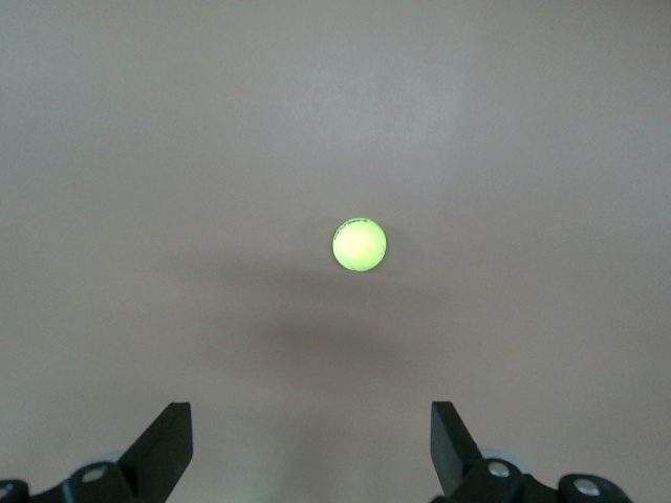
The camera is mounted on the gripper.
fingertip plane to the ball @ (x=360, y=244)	36.3 centimetres
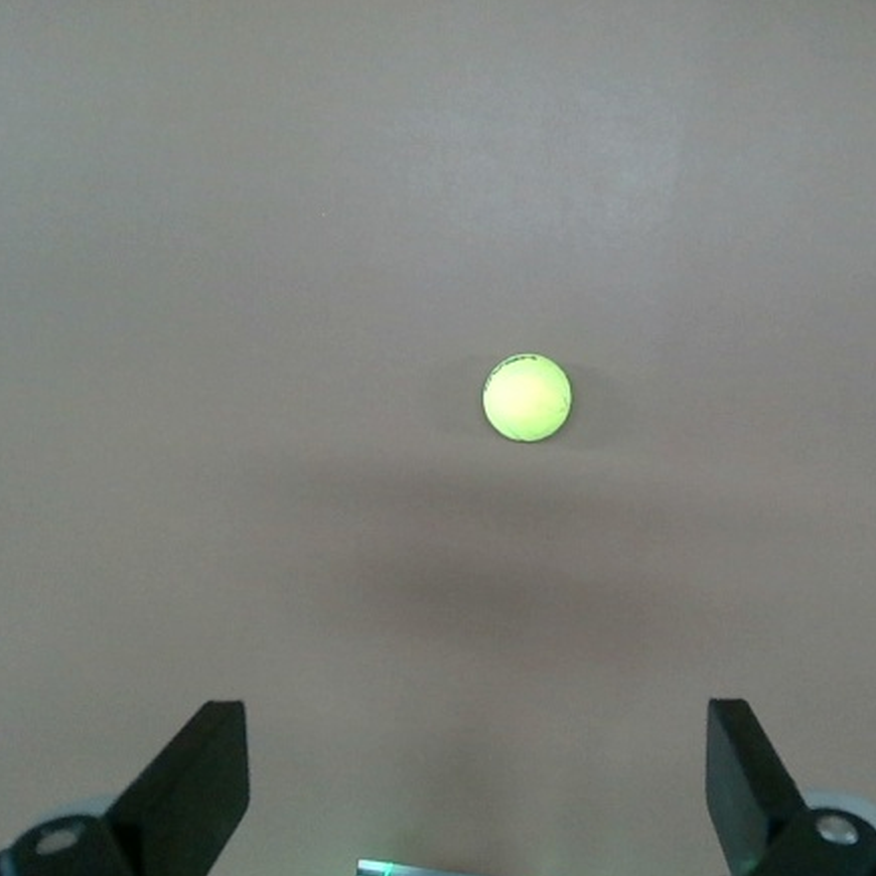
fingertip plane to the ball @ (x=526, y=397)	43.0 centimetres
